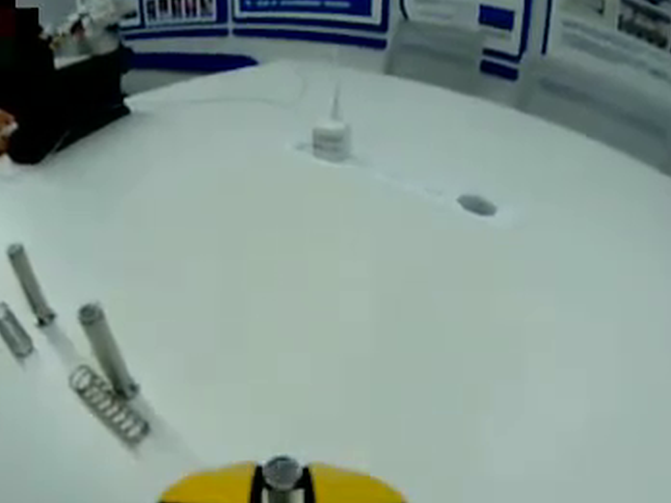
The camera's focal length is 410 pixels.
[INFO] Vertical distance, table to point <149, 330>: 0.00 m
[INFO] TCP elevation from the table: 0.04 m
